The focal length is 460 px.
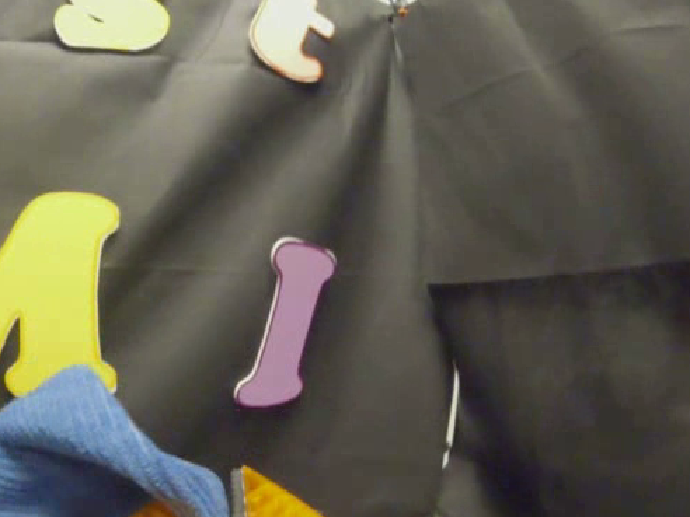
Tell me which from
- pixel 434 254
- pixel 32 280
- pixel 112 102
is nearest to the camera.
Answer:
pixel 32 280

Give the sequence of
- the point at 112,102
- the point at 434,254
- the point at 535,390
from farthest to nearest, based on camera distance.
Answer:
the point at 434,254 → the point at 535,390 → the point at 112,102

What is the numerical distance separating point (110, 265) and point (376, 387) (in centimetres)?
51.9

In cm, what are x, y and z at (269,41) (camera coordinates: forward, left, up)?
(75.6, 11.2, 46.7)

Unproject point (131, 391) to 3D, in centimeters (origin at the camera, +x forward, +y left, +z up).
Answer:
(52.1, 27.6, -20.0)

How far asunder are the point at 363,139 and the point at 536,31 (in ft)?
1.414

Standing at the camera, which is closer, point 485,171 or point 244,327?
point 244,327

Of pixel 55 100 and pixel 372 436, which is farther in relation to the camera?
pixel 372 436

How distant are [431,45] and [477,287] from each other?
2.028 feet

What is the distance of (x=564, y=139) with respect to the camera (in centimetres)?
63.5

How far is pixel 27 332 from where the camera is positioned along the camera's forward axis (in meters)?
0.442

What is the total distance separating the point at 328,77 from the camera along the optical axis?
2.781ft

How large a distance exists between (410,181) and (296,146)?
26.7 cm

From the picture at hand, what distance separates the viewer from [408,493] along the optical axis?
80.8cm

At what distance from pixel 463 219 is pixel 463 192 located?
0.058 m

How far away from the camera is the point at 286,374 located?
0.684 meters

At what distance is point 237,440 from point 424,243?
0.542 meters

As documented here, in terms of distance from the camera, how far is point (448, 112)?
2.855 feet

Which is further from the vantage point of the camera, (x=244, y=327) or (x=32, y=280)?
(x=244, y=327)

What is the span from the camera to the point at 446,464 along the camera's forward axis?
2.862 ft

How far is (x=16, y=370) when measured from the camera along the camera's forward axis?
42.7 cm

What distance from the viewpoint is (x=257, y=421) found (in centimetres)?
64.5

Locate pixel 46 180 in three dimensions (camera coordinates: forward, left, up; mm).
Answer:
(476, 370, 125)
